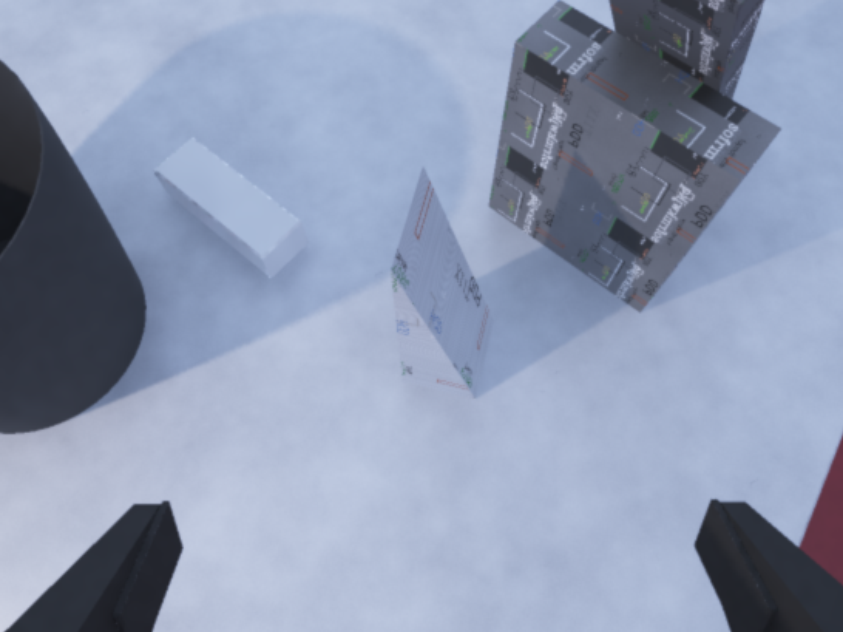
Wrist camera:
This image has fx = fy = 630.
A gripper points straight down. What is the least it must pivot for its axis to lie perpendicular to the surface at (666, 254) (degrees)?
approx. 90°

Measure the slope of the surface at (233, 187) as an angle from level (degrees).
approx. 0°

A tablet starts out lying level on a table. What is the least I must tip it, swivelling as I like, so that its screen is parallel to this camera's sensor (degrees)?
approx. 25°

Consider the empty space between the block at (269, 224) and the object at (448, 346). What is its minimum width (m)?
approx. 0.086 meters

